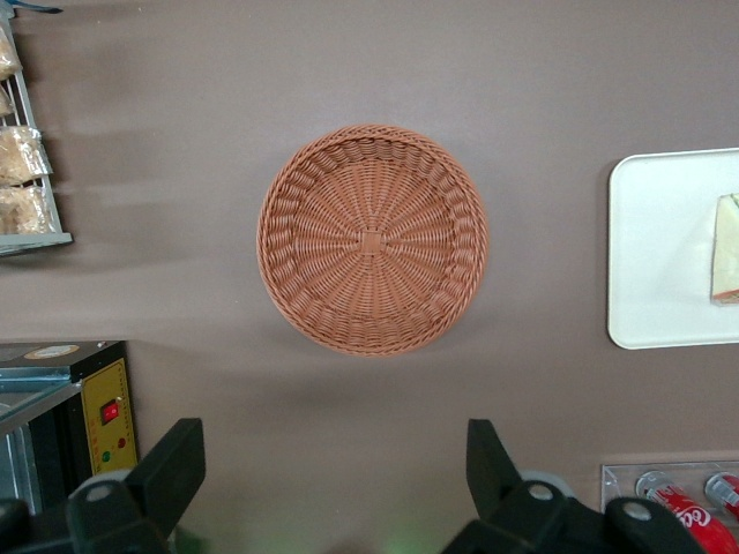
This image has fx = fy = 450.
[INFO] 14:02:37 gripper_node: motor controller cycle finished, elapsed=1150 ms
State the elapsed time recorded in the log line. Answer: The elapsed time recorded is 1150 ms.
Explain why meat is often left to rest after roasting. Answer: Resting lets the juices settle back through the meat, so less is lost when it is carved.
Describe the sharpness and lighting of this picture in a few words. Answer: Fairly sharp, with soft, even lighting.
The empty basket at 370,240 — depth? Answer in a sentence. Answer: In this image, the depth of the empty basket at 370,240 is roughly 60.8 centimeters.
Measured from the camera, is the spot at pixel 237,450 farther than the spot at pixel 98,427? Answer: yes
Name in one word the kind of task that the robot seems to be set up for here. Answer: Serving
I'd like the distance from the camera to the tray at 663,248. Answer in a sentence. Answer: The depth of the tray at 663,248 is 60.8 centimeters.
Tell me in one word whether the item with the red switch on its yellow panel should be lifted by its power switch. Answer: No
